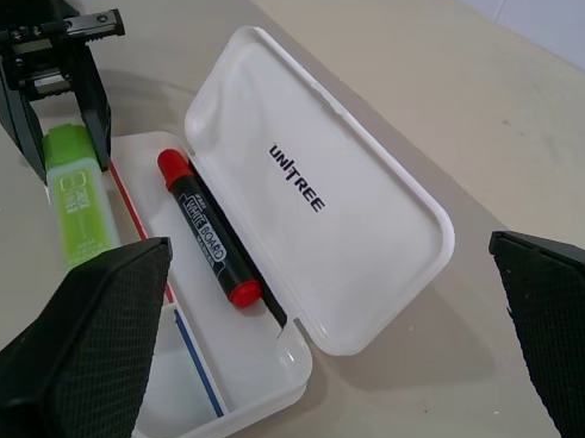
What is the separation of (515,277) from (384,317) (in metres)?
0.105

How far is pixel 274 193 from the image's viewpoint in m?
0.247

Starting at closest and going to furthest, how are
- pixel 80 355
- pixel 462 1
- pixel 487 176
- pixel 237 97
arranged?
pixel 80 355
pixel 237 97
pixel 487 176
pixel 462 1

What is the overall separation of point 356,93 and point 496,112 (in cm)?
14.3

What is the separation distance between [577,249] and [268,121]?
19.3cm

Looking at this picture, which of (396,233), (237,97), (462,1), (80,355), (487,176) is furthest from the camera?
(462,1)

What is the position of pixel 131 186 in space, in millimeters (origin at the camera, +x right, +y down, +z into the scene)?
(-101, -21, 296)

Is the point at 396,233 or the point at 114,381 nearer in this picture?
the point at 114,381

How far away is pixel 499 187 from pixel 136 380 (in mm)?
348

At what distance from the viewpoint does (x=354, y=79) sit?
0.464m

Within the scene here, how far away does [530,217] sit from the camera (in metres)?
0.345

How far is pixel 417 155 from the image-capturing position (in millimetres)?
384

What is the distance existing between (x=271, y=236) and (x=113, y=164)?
128 millimetres

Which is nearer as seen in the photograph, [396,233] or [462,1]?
[396,233]

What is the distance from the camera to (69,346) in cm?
6.0

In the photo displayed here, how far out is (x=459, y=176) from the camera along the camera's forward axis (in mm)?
371

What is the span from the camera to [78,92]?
0.268 metres

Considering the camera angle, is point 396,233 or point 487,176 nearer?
point 396,233

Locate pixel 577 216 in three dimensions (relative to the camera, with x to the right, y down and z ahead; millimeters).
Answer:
(217, -2, 355)

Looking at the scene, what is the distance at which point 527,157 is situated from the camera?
408 millimetres

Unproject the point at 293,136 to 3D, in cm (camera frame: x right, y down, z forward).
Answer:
(0.1, -4.2, 23.9)

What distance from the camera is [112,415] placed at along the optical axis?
70 mm

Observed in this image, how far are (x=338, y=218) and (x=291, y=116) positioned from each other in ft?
0.208
